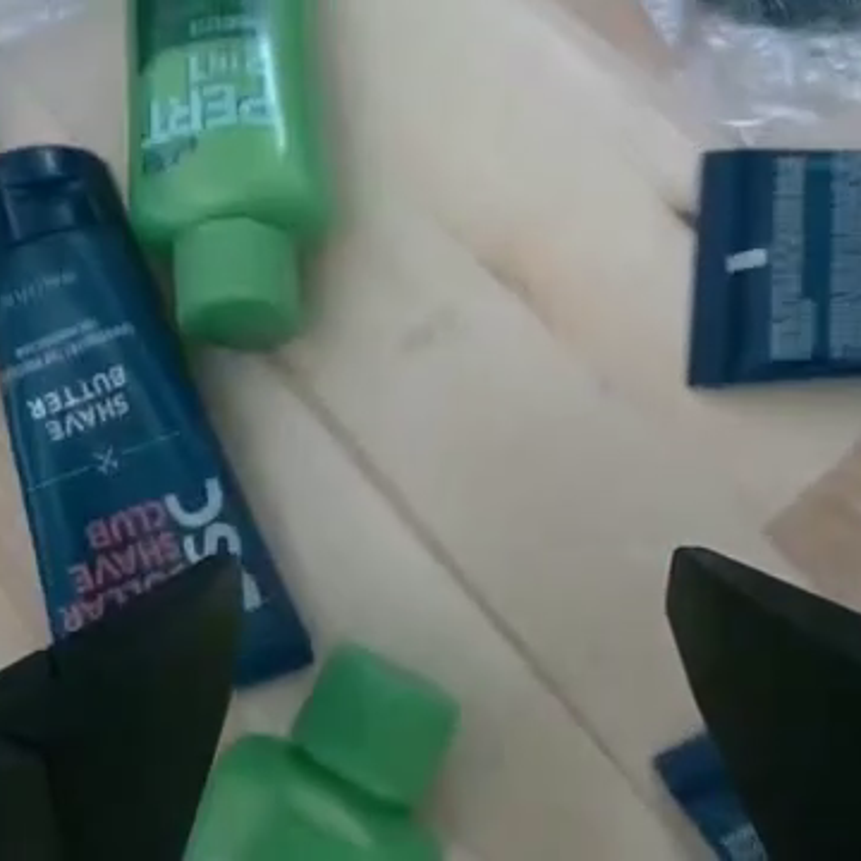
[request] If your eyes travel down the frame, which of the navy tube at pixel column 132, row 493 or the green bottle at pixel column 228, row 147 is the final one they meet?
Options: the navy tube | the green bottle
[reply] the navy tube
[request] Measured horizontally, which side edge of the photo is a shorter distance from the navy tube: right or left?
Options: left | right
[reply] left
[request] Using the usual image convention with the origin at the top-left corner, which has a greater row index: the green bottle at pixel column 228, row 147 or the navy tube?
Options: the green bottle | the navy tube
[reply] the navy tube
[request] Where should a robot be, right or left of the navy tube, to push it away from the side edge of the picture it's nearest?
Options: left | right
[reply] left
